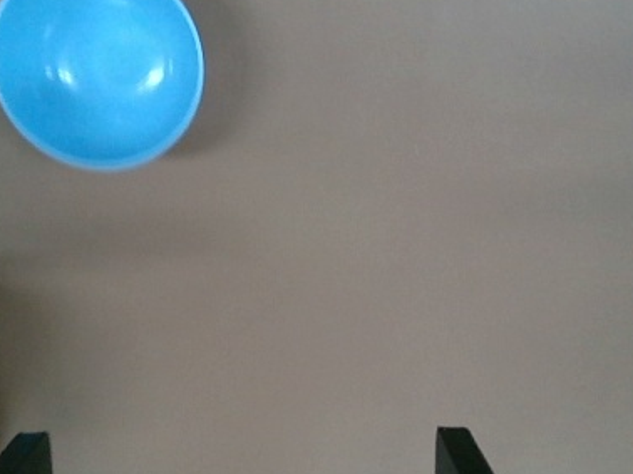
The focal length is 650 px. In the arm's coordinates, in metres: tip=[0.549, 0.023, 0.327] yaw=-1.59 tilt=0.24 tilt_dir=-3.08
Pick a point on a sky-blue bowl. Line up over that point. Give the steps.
Sky-blue bowl: pixel (94, 46)
Where the gripper would land: (264, 137)
Gap right in the image ≈ -0.114 m
Gap up in the image ≈ 0.071 m
Image right, in the arm's axes = (cos(yaw), sin(yaw)) = (cos(-1.59), sin(-1.59)) = (-0.019, -1.000)
Image up, in the arm's axes = (-sin(yaw), cos(yaw)) = (1.000, -0.019)
Move = gap right × image right + gap up × image up = -0.114 × (-0.019, -1.000) + 0.071 × (1.000, -0.019) = (0.073, 0.113) m
Target = tip + move = (0.549, 0.023) + (0.073, 0.113) = (0.622, 0.136) m
Distance to move = √(0.073² + 0.113²) = 0.135 m
Lined up already (within 0.02 m)? 0.135 ≥ 0.02, so no
